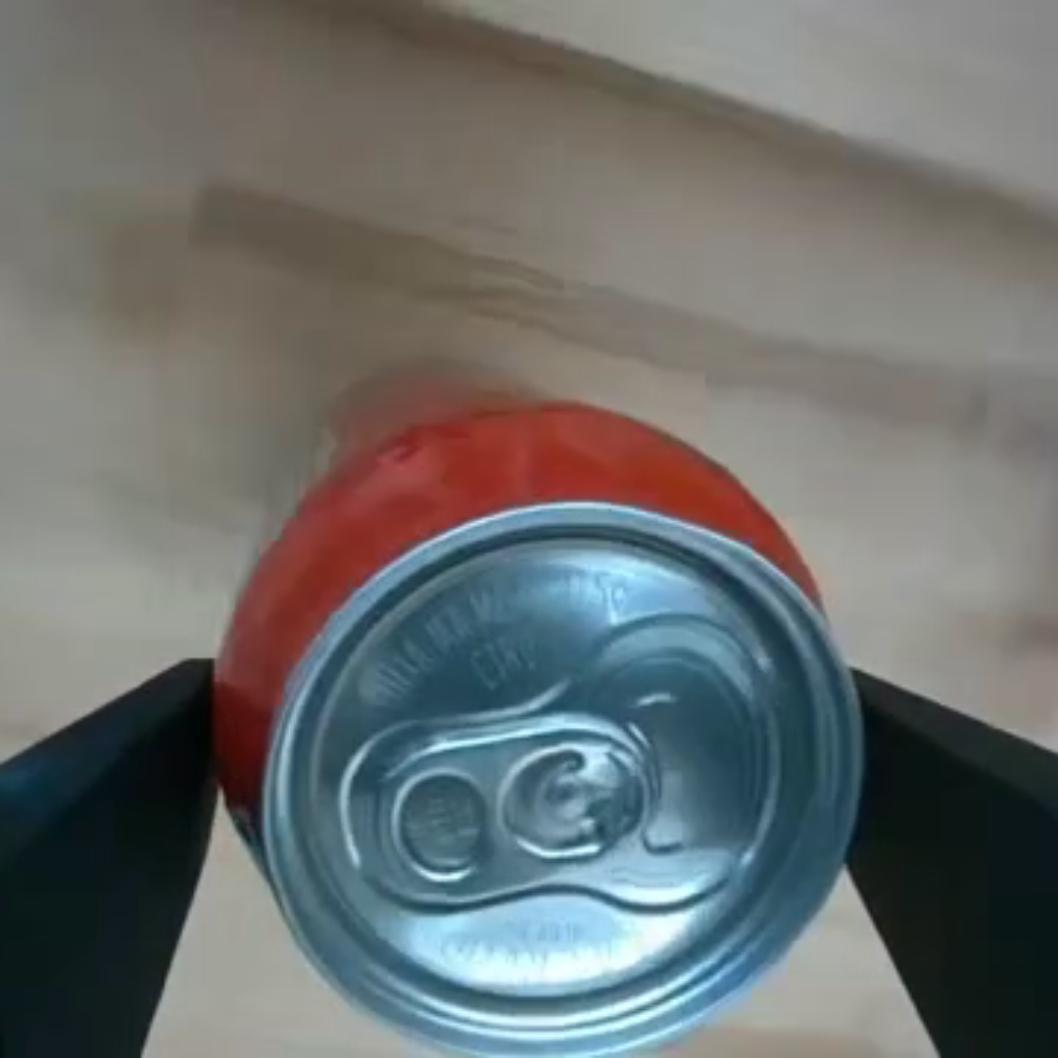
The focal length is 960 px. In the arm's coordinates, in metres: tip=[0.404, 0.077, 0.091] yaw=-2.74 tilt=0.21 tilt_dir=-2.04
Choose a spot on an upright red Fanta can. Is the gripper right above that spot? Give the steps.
Upright red Fanta can: at (530, 706)
Spot straight below the gripper: (519, 704)
Offset right in the picture ≈ -0.004 m
Offset up in the picture ≈ 0.007 m
Picture right, in the arm's axes = (cos(yaw), sin(yaw)) = (cos(-2.74), sin(-2.74)) = (-0.920, -0.391)
Picture up, in the arm's axes = (-sin(yaw), cos(yaw)) = (0.391, -0.920)
Move = offset right × picture right + offset up × picture up = -0.004 × (-0.920, -0.391) + 0.007 × (0.391, -0.920) = (0.006, -0.005) m
New position = tip + move = (0.404, 0.077) + (0.006, -0.005) = (0.410, 0.072) m
Length of the move = √(0.006² + (-0.005)²) = 0.008 m
Lined up (within 0.02 m)? 0.008 < 0.02, so yes
